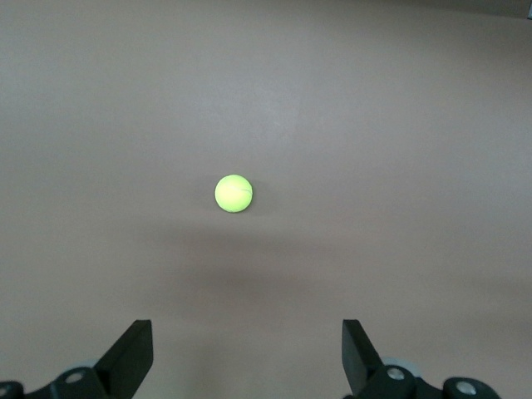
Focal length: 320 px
[request] how much to nudge the hand left or right for the fuzzy yellow-green tennis ball
No need to be exact.
[reply] 5 centimeters left, roughly.
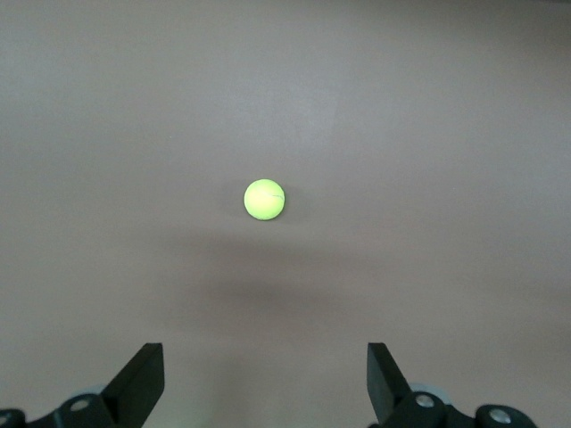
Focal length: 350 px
[request] how much to nudge the hand left or right for the fuzzy yellow-green tennis ball
No need to be exact.
[reply] 3 centimeters left, roughly.
